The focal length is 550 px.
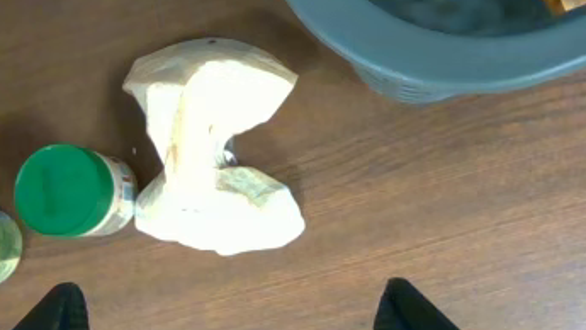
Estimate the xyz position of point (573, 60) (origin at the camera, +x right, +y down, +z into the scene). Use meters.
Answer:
(0.087, -0.033, 0.174)

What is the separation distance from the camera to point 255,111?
16.68 inches

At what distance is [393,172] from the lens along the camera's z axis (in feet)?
1.47

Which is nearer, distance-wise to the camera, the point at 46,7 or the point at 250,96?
the point at 250,96

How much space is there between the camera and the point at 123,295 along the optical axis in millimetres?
459

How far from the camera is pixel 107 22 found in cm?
48.6

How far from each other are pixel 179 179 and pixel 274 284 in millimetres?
121

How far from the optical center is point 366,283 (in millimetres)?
442

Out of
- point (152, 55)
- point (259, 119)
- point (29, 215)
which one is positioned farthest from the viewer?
point (152, 55)

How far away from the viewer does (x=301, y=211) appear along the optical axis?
45.2 centimetres

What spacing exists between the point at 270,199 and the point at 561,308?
9.02 inches

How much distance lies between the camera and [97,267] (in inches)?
18.23

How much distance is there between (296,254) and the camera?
0.45 m

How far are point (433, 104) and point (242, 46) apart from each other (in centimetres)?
16.2

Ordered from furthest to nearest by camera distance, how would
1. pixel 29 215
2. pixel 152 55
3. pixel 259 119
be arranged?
1. pixel 152 55
2. pixel 259 119
3. pixel 29 215

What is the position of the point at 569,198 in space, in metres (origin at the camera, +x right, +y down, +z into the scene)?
(0.210, 0.024, 0.434)

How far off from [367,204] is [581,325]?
17.6cm

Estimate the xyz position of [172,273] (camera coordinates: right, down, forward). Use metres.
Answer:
(-0.100, 0.088, 0.457)

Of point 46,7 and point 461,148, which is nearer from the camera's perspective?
point 461,148

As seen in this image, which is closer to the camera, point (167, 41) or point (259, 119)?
point (259, 119)

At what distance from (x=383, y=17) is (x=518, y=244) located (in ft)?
1.02

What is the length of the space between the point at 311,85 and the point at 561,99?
0.646ft

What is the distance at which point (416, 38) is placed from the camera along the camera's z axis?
178 millimetres
